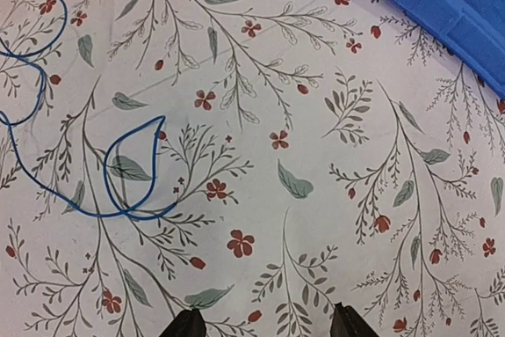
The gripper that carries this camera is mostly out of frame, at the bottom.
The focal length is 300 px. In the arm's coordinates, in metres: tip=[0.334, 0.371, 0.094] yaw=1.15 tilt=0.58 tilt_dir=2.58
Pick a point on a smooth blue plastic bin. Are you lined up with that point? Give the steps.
Smooth blue plastic bin: at (480, 5)
Spot straight below the gripper: (253, 273)
Offset right in the picture ~ 0.238 m
Offset up in the picture ~ 0.232 m
Picture right, in the arm's axes = (cos(yaw), sin(yaw)) = (cos(1.15), sin(1.15)) = (0.408, 0.913)
Picture up, in the arm's axes = (-sin(yaw), cos(yaw)) = (-0.913, 0.408)
Move = offset right * picture right + offset up * picture up = 0.238 * (0.408, 0.913) + 0.232 * (-0.913, 0.408) = (-0.115, 0.312) m
Target = tip + move = (0.334, 0.371) + (-0.115, 0.312) = (0.219, 0.683) m
Length of the move = sqrt((-0.115)**2 + 0.312**2) = 0.333 m
Lined up (within 0.02 m)? 0.333 >= 0.02, so no
